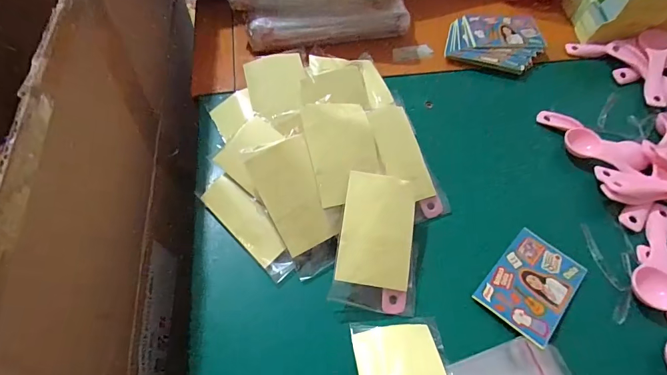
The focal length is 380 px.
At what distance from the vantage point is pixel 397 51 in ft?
1.55

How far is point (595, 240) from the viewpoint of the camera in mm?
349

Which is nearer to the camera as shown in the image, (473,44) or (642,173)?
(642,173)

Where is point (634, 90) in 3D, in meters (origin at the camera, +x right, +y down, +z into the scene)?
(0.354, -0.114, 0.445)

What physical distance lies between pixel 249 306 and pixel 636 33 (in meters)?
0.56

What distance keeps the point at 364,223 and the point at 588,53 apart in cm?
37.9

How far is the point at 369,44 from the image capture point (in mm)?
474

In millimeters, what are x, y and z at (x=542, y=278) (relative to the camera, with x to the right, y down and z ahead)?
(178, 78, 323)

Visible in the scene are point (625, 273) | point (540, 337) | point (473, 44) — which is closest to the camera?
point (540, 337)

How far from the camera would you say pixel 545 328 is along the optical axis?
0.29m

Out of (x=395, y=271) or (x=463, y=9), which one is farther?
(x=463, y=9)

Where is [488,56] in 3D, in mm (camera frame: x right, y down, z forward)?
(186, -157, 454)

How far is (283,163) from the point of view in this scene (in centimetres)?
32.5

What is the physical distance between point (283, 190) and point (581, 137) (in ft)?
1.03

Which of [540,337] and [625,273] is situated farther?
[625,273]

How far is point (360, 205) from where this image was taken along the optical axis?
315mm

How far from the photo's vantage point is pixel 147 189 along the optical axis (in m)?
0.37

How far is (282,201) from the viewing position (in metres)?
0.32

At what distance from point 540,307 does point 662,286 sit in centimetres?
10.3

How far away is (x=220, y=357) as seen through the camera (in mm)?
284

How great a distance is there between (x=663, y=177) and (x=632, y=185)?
0.126 ft

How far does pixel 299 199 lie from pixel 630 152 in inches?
13.51

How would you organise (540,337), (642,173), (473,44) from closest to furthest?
(540,337) → (642,173) → (473,44)
